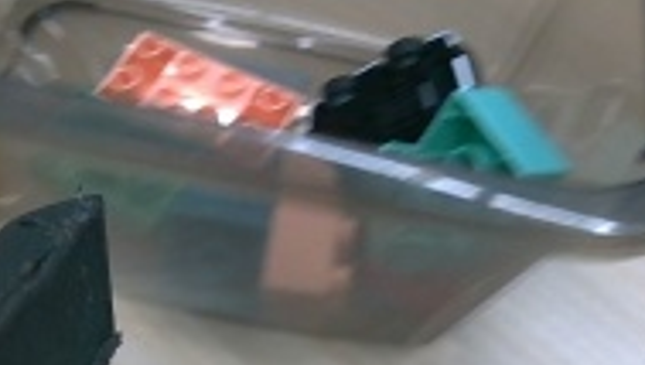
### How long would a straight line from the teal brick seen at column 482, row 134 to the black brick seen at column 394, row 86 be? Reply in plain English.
Around 53mm, point to point.

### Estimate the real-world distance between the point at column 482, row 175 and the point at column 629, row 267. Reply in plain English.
Around 170mm.

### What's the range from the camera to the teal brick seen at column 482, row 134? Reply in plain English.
The depth is 199mm.

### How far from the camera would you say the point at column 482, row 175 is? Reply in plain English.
About 125mm.

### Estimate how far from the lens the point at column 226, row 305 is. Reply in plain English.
234mm or so.

